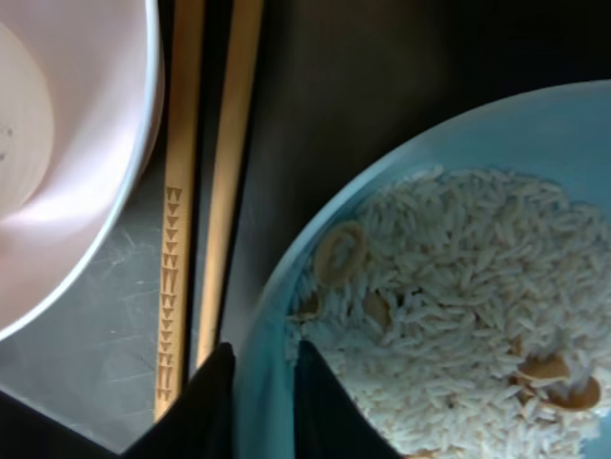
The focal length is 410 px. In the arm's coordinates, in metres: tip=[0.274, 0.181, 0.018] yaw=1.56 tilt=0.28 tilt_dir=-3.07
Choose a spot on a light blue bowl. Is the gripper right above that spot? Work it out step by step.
Light blue bowl: at (582, 134)
Going straight down, the gripper lands at: (261, 330)
Error right in the picture ≈ 0.071 m
Error up in the picture ≈ 0.056 m
Picture right, in the arm's axes = (cos(yaw), sin(yaw)) = (cos(1.56), sin(1.56)) = (0.011, 1.000)
Picture up, in the arm's axes = (-sin(yaw), cos(yaw)) = (-1.000, 0.011)
Move = error right * picture right + error up * picture up = 0.071 * (0.011, 1.000) + 0.056 * (-1.000, 0.011) = (-0.055, 0.072) m
Target = tip + move = (0.274, 0.181) + (-0.055, 0.072) = (0.219, 0.253) m
Distance to move = sqrt((-0.055)^2 + 0.072^2) = 0.091 m
Lined up (within 0.02 m)? 0.091 >= 0.02, so no
